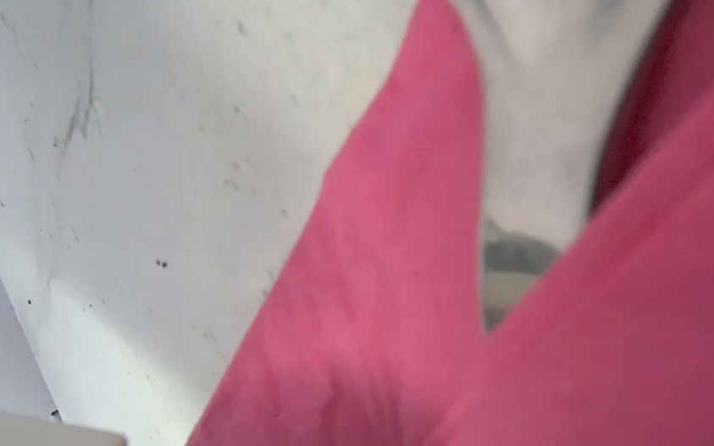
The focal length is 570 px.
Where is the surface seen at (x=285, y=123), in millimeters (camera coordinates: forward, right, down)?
(84, -10, -13)

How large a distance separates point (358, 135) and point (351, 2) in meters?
0.014

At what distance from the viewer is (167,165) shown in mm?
126

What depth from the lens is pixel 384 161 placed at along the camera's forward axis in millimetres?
68

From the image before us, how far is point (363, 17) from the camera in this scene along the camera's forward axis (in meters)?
0.065

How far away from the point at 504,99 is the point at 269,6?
3.8 cm

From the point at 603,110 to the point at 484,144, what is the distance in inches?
0.49

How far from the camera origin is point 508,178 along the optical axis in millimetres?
57

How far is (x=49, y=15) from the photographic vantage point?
0.503 feet

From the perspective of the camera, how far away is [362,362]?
0.086 metres

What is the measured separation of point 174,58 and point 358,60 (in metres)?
0.050

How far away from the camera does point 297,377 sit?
9.9 centimetres

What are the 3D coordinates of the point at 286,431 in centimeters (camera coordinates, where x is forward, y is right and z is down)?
(10.8, -1.3, 3.7)

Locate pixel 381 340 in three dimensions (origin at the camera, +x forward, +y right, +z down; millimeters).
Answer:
(81, 4, 16)

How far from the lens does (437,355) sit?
0.074 meters

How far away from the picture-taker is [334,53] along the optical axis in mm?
71
